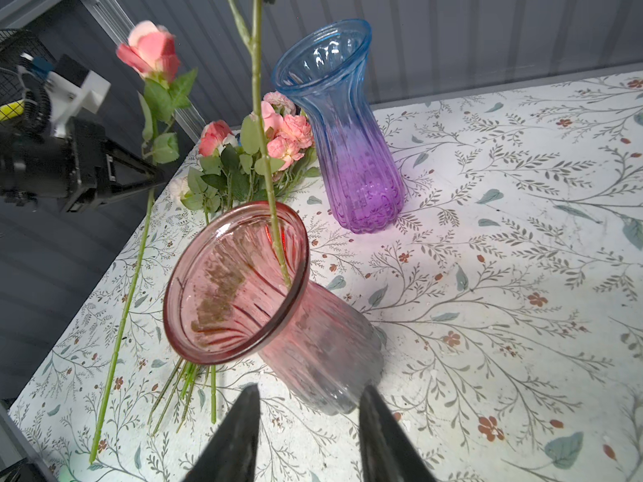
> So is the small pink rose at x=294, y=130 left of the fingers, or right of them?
left
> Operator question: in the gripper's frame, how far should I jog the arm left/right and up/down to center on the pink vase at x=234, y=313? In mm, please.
left by 52 mm; down by 45 mm
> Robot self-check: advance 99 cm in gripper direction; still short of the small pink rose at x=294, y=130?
nope
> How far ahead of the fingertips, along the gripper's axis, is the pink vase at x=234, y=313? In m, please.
0.10 m
